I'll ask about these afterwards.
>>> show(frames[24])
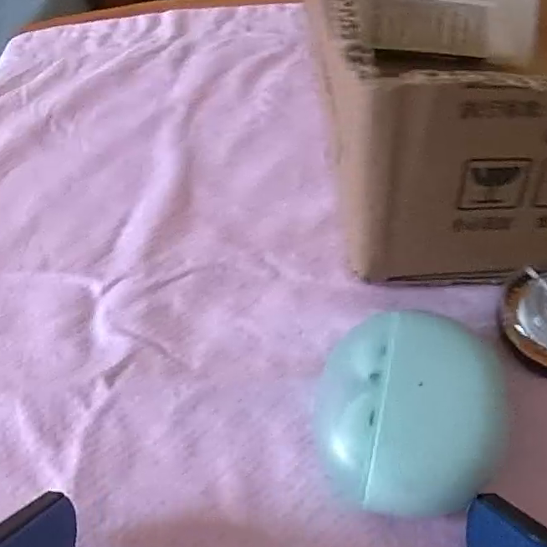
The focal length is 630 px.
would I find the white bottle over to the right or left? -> right
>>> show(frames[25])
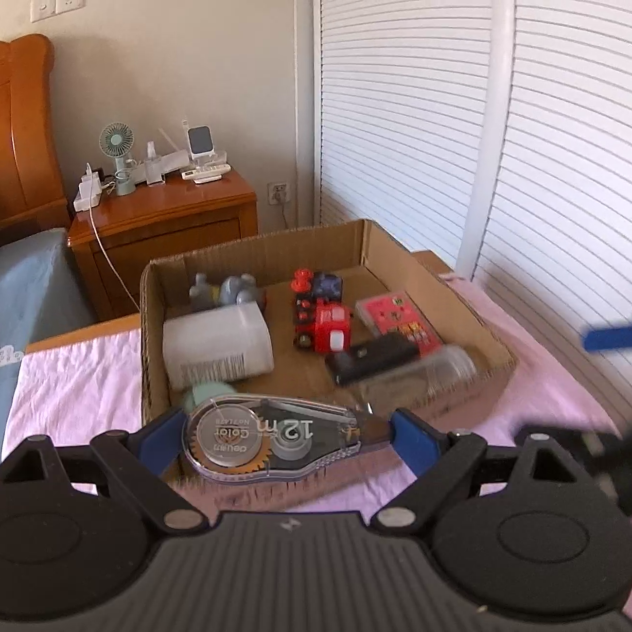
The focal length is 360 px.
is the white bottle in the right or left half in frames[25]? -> left
